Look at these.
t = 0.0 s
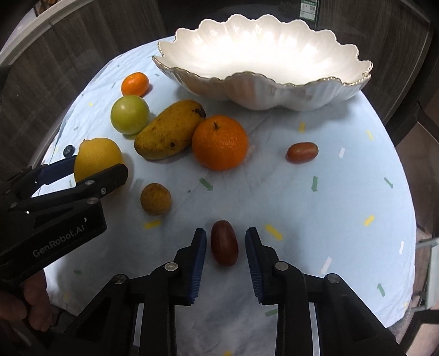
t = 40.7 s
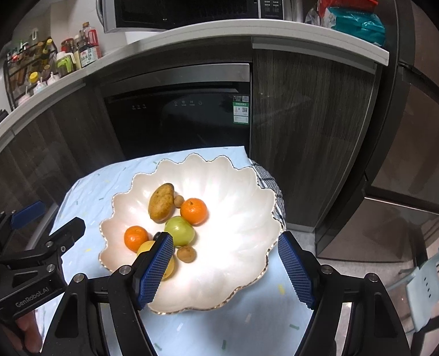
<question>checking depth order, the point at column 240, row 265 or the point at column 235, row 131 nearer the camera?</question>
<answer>The point at column 240, row 265.</answer>
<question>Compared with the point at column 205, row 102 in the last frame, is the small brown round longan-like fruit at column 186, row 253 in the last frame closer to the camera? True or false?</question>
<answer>True.</answer>
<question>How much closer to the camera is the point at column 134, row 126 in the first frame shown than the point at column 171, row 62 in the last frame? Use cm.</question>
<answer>23.1 cm.</answer>
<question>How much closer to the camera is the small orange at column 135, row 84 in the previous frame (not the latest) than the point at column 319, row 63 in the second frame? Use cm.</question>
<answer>8.7 cm.</answer>
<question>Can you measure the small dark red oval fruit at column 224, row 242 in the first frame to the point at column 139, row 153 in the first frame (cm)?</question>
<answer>11.4 cm.</answer>
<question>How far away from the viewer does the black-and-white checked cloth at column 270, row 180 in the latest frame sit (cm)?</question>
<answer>37.6 cm.</answer>
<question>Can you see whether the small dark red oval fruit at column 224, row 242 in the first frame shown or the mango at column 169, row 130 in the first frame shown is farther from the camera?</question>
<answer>The mango.</answer>
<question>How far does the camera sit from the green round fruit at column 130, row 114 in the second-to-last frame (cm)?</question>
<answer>16.4 cm.</answer>
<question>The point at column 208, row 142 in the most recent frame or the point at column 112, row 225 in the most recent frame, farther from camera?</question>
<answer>The point at column 208, row 142 in the most recent frame.</answer>
